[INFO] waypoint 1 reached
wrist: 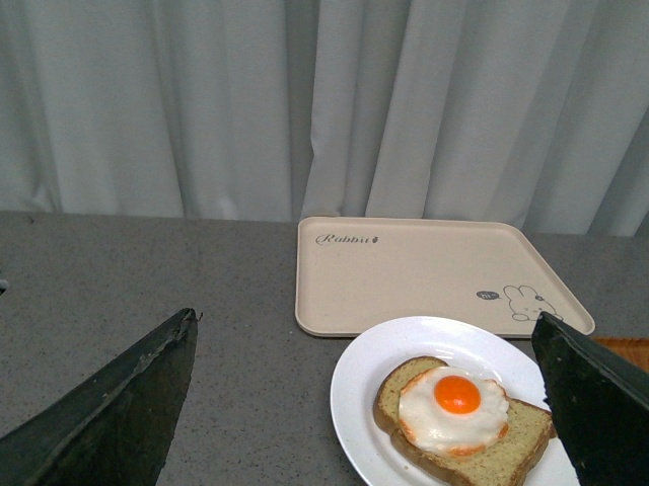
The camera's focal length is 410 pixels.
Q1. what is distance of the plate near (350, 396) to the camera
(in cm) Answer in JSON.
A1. {"answer_cm": 37.5}

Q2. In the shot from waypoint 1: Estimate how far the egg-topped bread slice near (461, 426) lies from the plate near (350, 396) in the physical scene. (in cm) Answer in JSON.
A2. {"answer_cm": 10.0}

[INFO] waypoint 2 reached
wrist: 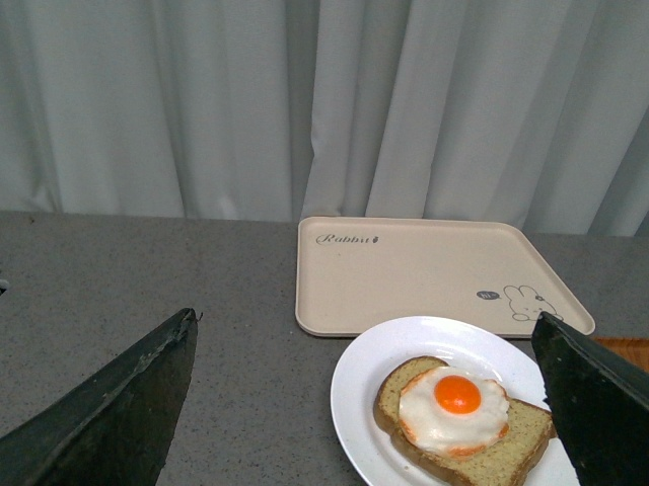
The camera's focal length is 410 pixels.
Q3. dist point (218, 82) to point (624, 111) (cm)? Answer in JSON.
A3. {"answer_cm": 60.9}

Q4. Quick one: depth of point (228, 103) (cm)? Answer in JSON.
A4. {"answer_cm": 58.9}

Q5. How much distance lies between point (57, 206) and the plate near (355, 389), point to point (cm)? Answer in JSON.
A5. {"answer_cm": 60.9}

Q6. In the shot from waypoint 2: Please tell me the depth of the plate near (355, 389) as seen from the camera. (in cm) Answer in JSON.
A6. {"answer_cm": 38.4}

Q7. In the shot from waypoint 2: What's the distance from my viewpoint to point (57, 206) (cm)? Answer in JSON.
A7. {"answer_cm": 68.7}

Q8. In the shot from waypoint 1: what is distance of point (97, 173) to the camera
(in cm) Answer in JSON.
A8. {"answer_cm": 64.4}

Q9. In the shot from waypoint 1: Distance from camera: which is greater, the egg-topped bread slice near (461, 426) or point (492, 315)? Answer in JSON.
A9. {"answer": "point (492, 315)"}

